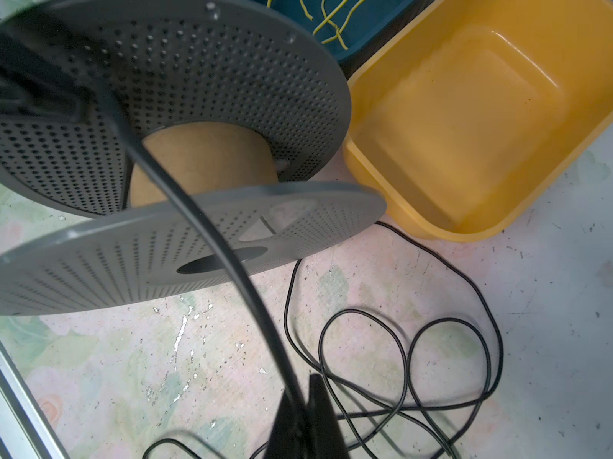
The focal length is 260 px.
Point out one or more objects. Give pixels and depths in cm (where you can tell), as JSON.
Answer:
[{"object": "desk", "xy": [583, 318], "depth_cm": 24.4}, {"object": "black cable", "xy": [258, 314]}]

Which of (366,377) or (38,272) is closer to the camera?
(38,272)

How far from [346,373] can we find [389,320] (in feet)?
0.205

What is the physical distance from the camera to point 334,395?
0.768ft

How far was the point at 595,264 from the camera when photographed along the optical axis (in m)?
0.253

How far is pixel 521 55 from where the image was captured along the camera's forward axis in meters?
0.285

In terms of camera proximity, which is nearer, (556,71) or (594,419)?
(594,419)

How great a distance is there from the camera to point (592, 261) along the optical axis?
9.99 inches

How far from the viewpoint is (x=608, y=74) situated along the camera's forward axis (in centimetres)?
24.0

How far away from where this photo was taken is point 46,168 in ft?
0.358

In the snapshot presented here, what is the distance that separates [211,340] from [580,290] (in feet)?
1.168

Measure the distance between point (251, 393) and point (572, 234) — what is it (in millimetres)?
343

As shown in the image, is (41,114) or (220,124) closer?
(41,114)

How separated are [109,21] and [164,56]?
16mm

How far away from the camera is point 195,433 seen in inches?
9.13

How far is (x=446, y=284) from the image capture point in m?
0.252

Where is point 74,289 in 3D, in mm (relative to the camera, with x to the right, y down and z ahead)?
(-87, 21, 94)

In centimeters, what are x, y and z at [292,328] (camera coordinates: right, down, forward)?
(-1.3, 9.0, 24.7)
